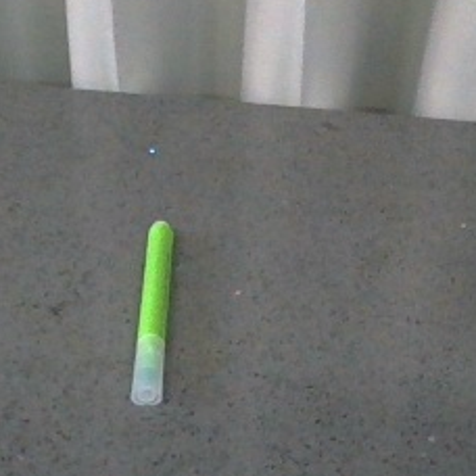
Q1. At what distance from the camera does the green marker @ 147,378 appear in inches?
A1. ~16.9 inches

